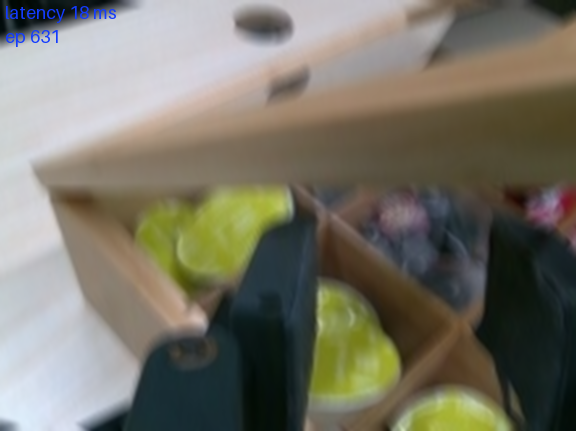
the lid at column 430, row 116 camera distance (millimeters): 69
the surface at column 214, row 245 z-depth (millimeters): 238
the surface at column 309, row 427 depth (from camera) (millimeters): 175
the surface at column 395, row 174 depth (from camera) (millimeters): 79
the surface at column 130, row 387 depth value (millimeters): 261
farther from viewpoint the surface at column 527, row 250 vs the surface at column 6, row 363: surface at column 6, row 363
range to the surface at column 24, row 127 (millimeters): 377
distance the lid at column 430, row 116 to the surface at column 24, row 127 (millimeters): 359
